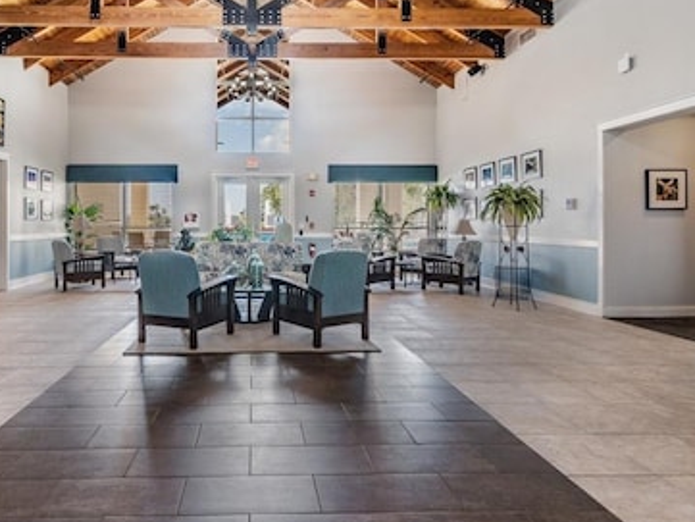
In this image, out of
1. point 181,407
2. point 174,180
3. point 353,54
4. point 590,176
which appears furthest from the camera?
point 174,180

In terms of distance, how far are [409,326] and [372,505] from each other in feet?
12.6

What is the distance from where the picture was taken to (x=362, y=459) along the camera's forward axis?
2.63 meters

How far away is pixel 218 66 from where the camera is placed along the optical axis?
1140 cm

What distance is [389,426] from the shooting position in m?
3.07

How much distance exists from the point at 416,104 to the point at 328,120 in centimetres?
198

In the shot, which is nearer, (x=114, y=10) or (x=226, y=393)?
(x=226, y=393)

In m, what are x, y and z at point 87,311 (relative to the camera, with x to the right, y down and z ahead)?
(-3.30, 0.64, 6.44)

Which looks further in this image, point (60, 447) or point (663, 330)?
point (663, 330)

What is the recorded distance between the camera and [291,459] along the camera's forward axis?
101 inches

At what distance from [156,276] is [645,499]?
135 inches

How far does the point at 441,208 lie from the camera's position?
10865 mm

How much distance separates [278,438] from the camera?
2803mm

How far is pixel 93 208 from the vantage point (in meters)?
10.8

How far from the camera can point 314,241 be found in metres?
11.9

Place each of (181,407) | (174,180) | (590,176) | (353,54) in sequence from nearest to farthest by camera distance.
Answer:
(181,407) < (590,176) < (353,54) < (174,180)

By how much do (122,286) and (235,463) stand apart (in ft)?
24.5

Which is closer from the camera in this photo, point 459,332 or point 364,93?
point 459,332

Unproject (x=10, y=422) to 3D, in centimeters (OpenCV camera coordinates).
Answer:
(-188, 90, 281)

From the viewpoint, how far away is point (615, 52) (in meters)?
6.40

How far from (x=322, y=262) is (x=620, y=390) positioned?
2213 millimetres

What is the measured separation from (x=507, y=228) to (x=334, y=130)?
513 centimetres

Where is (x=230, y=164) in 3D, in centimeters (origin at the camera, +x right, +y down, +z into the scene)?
(-265, -215, 1160)
